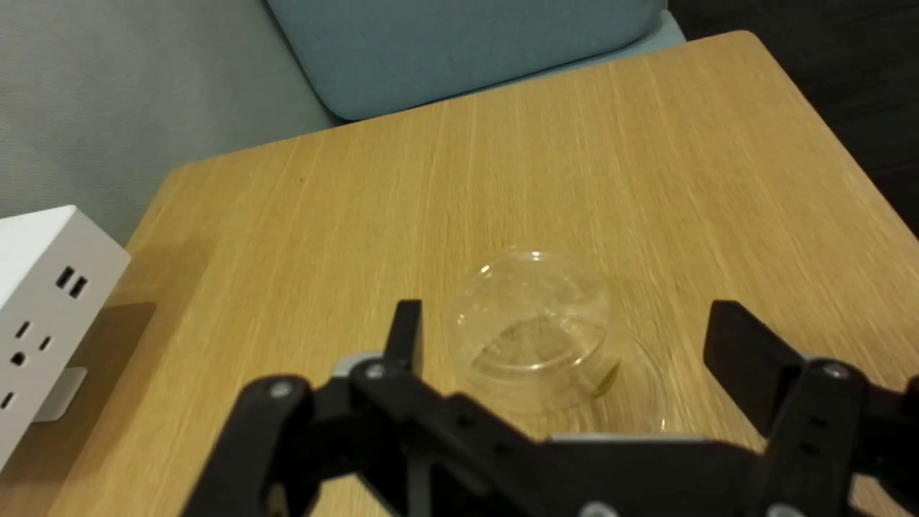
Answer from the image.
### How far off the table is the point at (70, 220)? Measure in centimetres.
8.5 centimetres

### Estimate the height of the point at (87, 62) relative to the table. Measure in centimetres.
7.1 centimetres

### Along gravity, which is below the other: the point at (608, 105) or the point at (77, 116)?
the point at (608, 105)

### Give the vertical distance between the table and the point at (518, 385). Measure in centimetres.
0.0 centimetres

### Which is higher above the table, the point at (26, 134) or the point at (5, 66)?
the point at (5, 66)

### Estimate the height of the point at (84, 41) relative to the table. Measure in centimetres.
8.5 centimetres

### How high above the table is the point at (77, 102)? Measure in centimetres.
5.6 centimetres

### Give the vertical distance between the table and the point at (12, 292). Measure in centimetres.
8.6 centimetres

